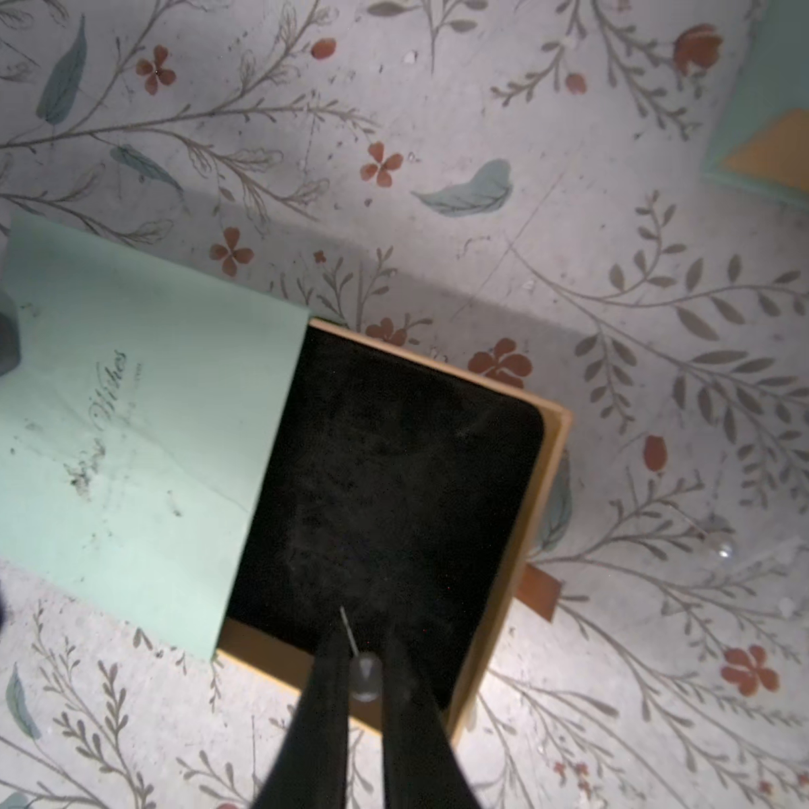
Of right or left, which half of the picture contains the sleeve at (123, 450)?
Options: left | right
Answer:
left
Which way should I slide the picture under the crop box to centre the sleeve at (123, 450), right or left?
Options: right | left
Answer:
right
